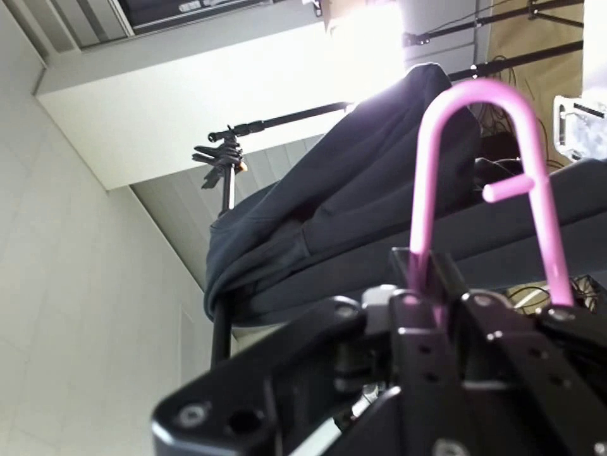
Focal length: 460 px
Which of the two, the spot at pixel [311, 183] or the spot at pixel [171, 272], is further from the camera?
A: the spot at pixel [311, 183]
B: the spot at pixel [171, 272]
B
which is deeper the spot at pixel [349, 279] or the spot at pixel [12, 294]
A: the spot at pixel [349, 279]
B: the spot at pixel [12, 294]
B
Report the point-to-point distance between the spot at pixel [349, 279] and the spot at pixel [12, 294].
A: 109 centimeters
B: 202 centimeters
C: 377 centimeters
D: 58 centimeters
B
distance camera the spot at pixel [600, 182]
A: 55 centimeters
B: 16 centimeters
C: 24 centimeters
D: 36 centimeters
A
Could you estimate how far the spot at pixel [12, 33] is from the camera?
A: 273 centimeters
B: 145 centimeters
A
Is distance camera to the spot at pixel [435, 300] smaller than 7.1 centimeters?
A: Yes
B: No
B
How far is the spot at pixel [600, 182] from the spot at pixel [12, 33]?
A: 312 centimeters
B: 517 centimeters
A
